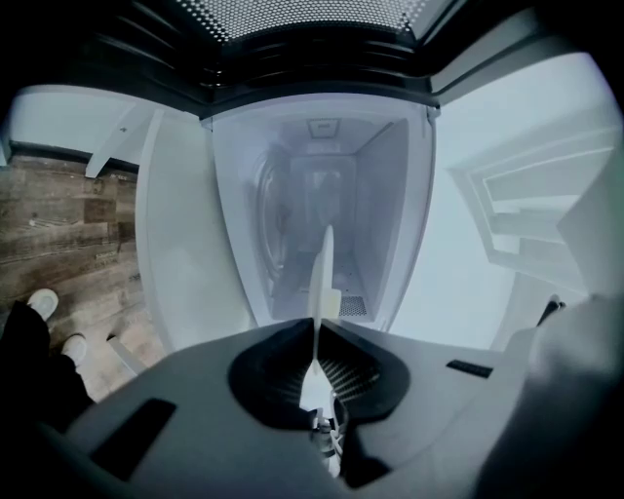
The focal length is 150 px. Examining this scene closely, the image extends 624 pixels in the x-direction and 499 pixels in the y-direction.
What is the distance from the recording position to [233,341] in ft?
0.203

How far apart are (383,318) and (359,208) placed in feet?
0.839

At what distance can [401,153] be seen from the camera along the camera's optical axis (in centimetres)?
12.6

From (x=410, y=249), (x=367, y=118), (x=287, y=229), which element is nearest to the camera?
(x=367, y=118)

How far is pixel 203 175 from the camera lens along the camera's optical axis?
127 mm

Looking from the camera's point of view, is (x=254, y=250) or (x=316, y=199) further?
(x=316, y=199)

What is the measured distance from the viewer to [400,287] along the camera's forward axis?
178 mm

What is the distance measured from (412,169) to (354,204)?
26.6cm

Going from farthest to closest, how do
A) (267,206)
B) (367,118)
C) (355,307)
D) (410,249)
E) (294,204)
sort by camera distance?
(294,204), (355,307), (267,206), (410,249), (367,118)

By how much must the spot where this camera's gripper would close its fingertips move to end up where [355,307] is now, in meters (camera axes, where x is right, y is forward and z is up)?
(0.066, 0.136, -0.053)

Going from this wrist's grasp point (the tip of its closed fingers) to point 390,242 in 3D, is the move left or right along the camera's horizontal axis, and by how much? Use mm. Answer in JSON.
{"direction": "right", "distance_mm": 87}

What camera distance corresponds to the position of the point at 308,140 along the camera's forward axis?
0.890 feet

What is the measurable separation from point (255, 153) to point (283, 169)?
0.116 m

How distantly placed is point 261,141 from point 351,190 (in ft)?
0.868

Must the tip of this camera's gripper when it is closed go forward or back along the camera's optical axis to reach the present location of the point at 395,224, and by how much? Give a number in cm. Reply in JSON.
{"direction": "forward", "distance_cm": 4.4}

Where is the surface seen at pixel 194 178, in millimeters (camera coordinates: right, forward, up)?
(-120, 116, 69)

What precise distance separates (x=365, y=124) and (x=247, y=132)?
0.142 meters

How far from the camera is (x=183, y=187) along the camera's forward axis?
105mm

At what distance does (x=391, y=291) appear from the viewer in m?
0.183

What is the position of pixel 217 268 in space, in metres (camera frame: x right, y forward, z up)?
(-0.119, 0.163, -0.026)

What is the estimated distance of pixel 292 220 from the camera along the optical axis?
1.213ft

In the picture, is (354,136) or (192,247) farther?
(354,136)

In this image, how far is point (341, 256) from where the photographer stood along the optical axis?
41.1 cm

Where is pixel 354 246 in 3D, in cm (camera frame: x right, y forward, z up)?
(11.5, 40.9, 0.5)

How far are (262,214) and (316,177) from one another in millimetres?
234

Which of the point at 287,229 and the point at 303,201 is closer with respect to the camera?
the point at 287,229

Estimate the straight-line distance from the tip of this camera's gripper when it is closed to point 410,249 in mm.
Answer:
125
